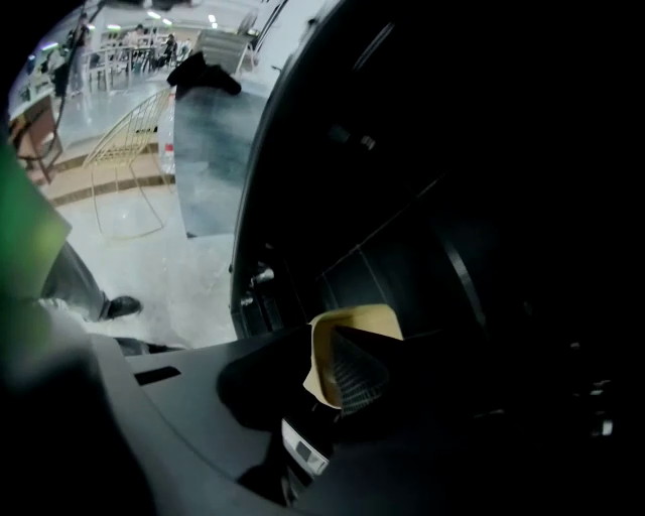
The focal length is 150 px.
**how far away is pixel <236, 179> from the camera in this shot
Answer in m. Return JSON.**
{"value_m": 0.627}

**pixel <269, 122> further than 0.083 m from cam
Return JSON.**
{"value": true}

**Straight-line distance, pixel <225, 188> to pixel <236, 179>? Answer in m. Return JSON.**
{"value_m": 0.074}

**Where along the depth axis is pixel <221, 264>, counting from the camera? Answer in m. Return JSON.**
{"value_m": 0.814}

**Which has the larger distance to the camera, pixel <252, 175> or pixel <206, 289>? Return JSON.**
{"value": "pixel <206, 289>"}

